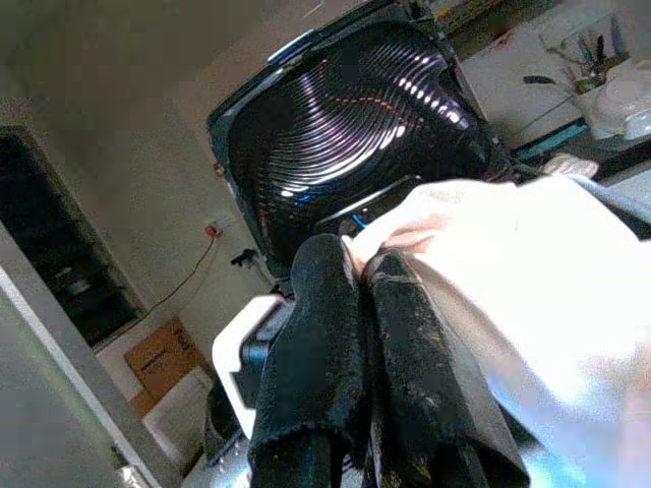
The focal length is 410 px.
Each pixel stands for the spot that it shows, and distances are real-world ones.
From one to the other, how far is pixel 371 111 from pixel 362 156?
0.080 meters

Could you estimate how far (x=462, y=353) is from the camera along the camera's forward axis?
61 millimetres

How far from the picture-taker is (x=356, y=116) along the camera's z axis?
741 mm

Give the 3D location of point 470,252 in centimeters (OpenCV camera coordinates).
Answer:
(3.6, 0.3, 10.4)

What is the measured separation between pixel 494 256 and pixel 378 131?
2.181ft

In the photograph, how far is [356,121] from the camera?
0.743m

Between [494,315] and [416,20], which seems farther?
[416,20]

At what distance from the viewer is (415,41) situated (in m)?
0.689

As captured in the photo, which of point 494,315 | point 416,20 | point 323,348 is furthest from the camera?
point 416,20

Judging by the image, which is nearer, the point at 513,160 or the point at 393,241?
the point at 393,241

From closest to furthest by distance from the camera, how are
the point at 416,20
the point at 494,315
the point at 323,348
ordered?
the point at 323,348, the point at 494,315, the point at 416,20

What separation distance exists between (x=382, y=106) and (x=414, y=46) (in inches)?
4.25

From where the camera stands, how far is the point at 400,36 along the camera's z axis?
69.2 centimetres

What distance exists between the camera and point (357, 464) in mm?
56

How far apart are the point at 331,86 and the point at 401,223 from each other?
690 mm

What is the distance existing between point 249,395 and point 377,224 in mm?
92

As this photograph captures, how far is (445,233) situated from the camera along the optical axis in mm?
105

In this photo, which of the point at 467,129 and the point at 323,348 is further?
the point at 467,129

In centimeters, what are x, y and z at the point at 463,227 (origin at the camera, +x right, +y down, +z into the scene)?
(3.5, -0.3, 10.6)

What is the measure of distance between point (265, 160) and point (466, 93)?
0.384 meters

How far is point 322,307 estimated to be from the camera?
0.223 feet

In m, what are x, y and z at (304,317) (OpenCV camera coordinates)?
(-0.003, 0.013, 0.067)

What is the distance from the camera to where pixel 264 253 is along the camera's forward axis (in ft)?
2.813
